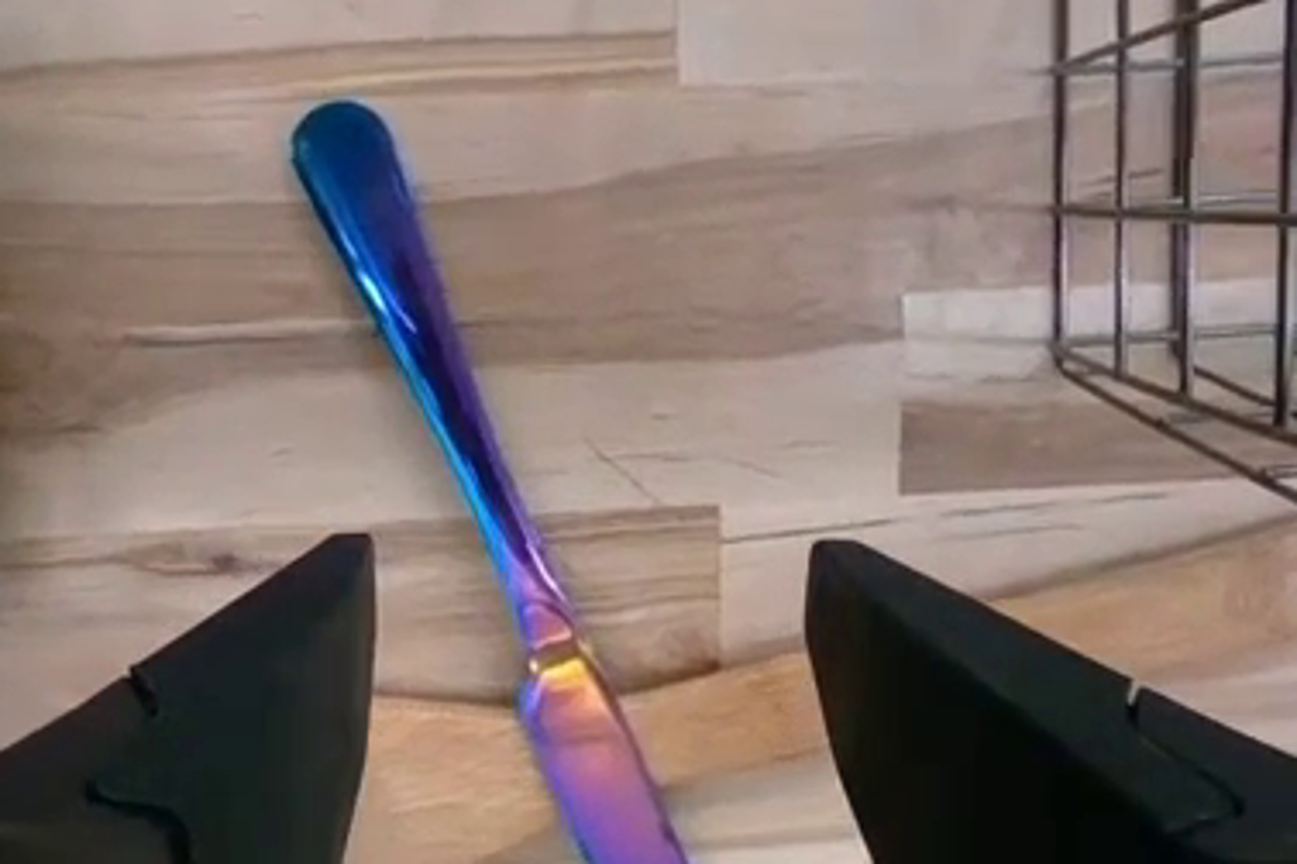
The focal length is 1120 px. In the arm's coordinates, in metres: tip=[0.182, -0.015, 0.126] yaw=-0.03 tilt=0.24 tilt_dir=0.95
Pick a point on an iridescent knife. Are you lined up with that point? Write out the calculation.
Iridescent knife: at (345, 146)
Going straight down, the gripper lands at: (454, 399)
Error right in the picture ≈ -0.022 m
Error up in the picture ≈ 0.052 m
Picture right, in the arm's axes = (cos(yaw), sin(yaw)) = (cos(-0.03), sin(-0.03)) = (1.000, -0.030)
Picture up, in the arm's axes = (-sin(yaw), cos(yaw)) = (0.030, 1.000)
Move = error right × picture right + error up × picture up = -0.022 × (1.000, -0.030) + 0.052 × (0.030, 1.000) = (-0.020, 0.053) m
Target = tip + move = (0.182, -0.015) + (-0.020, 0.053) = (0.162, 0.038) m
Distance to move = √((-0.020)² + 0.053²) = 0.057 m
Lined up (within 0.02 m)? 0.057 ≥ 0.02, so no
